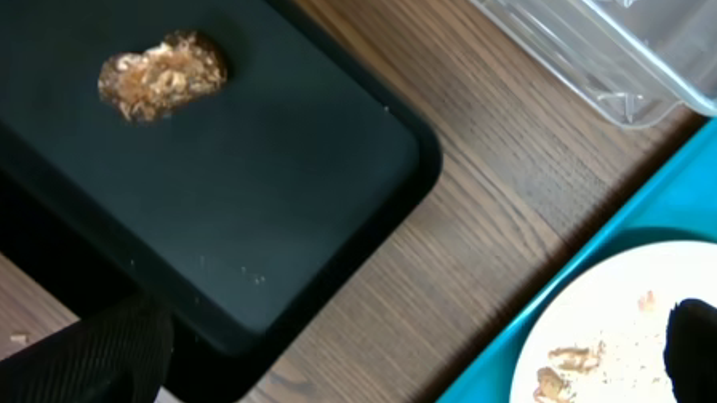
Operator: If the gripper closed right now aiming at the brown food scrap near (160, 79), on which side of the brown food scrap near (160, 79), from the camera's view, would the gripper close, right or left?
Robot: right
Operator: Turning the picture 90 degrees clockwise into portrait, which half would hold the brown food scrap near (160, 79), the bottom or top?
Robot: top
